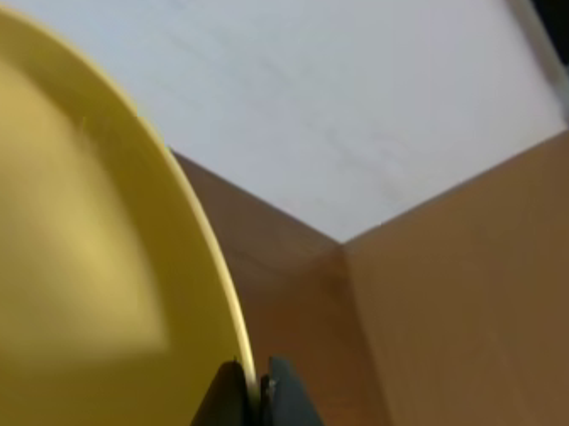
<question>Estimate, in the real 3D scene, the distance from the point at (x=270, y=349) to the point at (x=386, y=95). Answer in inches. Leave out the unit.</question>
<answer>12.2</answer>
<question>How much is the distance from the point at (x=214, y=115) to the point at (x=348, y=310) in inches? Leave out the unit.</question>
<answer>14.1</answer>
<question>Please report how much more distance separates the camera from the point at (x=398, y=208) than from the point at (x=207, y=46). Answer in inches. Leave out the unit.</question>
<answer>12.0</answer>
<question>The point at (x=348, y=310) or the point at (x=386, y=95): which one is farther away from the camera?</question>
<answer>point at (x=348, y=310)</answer>
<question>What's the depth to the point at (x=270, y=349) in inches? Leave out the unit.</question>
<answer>23.4</answer>
